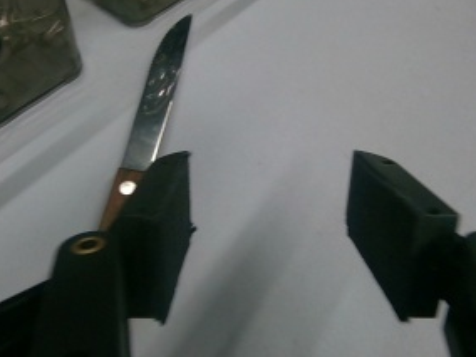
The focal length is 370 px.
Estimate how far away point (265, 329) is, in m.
0.126
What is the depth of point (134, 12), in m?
0.193
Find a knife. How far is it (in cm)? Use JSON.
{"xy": [160, 86], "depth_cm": 17.7}
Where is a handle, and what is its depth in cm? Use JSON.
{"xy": [128, 178], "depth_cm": 14.5}
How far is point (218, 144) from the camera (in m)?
0.165
